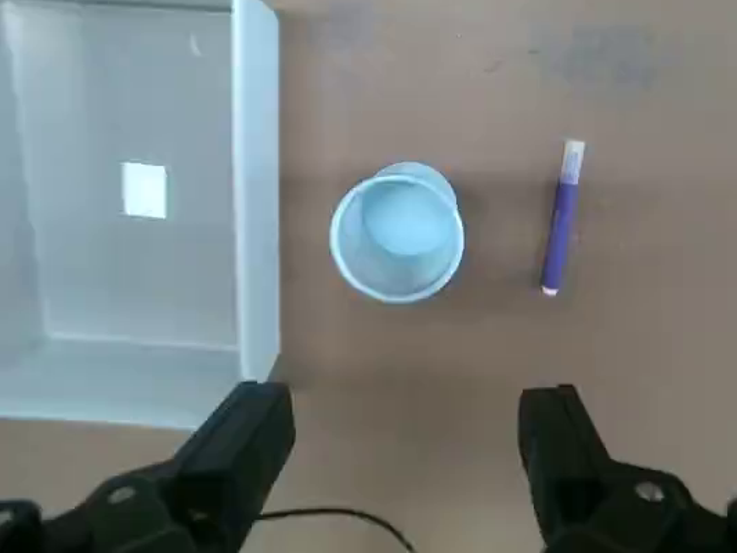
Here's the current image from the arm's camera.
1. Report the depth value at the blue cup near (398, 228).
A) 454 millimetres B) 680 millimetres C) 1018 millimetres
A
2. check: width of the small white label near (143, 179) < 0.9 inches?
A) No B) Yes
A
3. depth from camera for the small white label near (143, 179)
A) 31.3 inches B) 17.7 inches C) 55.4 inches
B
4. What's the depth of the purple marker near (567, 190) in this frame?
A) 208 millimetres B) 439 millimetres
B
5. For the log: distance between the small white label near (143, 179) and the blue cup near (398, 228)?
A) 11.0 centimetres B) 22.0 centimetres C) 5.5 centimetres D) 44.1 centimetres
B
